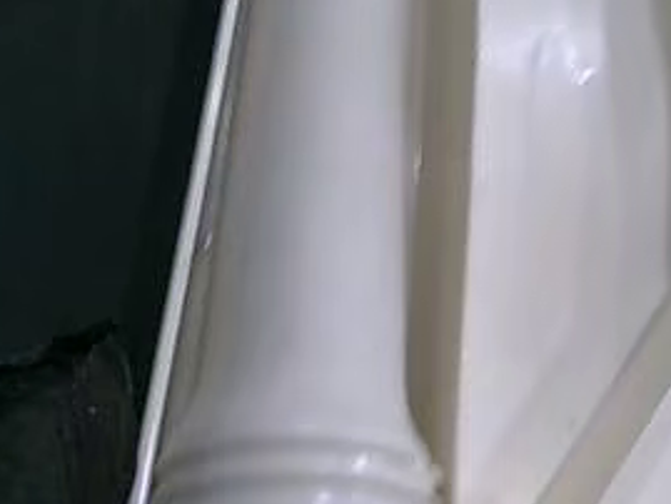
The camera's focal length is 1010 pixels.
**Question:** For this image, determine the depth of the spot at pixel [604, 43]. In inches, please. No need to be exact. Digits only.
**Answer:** 10

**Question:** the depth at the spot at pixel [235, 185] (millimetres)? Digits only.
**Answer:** 191

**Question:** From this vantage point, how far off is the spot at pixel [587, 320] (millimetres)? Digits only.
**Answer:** 197

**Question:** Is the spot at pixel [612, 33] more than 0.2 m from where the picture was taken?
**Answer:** yes

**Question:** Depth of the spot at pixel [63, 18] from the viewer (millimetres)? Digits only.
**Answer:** 233

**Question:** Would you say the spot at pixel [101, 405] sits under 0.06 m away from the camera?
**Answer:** no

